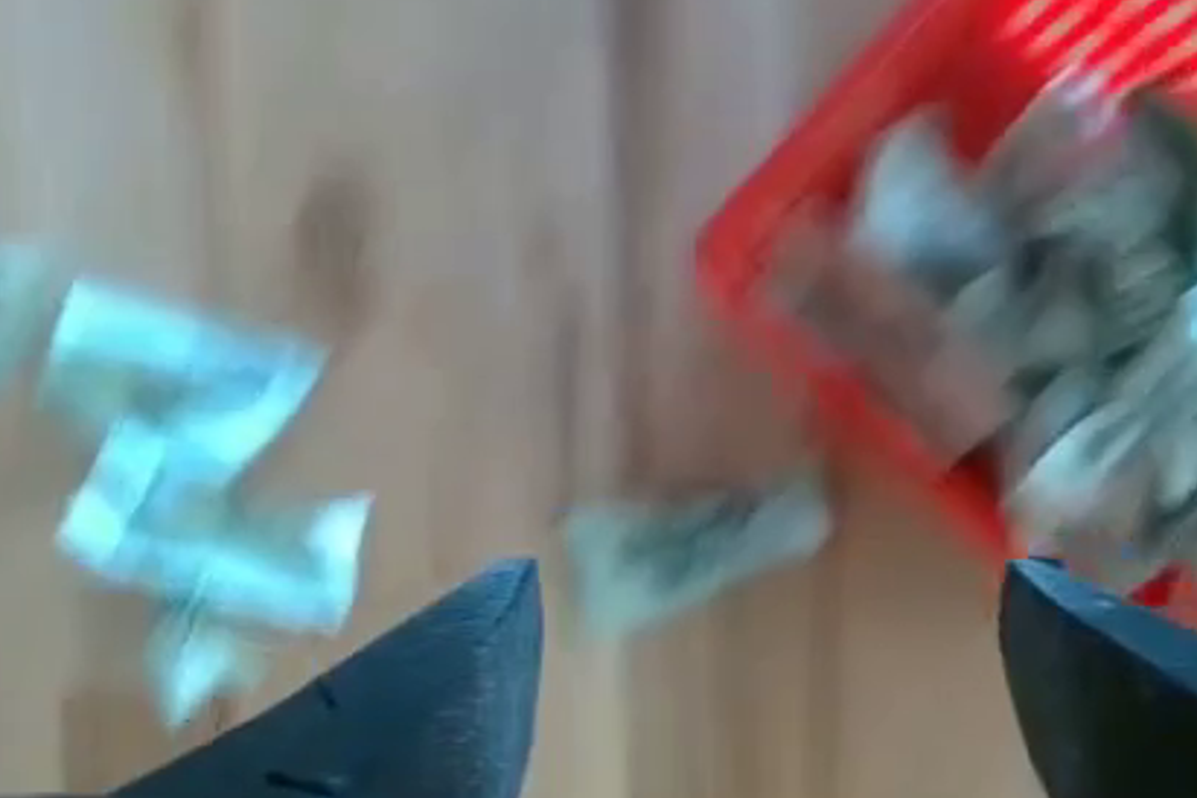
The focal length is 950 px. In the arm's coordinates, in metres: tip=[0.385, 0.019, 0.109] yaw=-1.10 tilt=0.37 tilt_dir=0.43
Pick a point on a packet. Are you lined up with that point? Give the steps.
Packet: at (196, 377)
Spot straight below the gripper: (733, 516)
Error right in the picture ≈ -0.122 m
Error up in the picture ≈ 0.033 m
Picture right, in the arm's axes = (cos(yaw), sin(yaw)) = (cos(-1.10), sin(-1.10)) = (0.454, -0.891)
Picture up, in the arm's axes = (-sin(yaw), cos(yaw)) = (0.891, 0.454)
Move = error right × picture right + error up × picture up = -0.122 × (0.454, -0.891) + 0.033 × (0.891, 0.454) = (-0.026, 0.124) m
New position = tip + move = (0.385, 0.019) + (-0.026, 0.124) = (0.359, 0.143) m
Length of the move = √((-0.026)² + 0.124²) = 0.127 m
Lined up (within 0.02 m)? 0.127 ≥ 0.02, so no
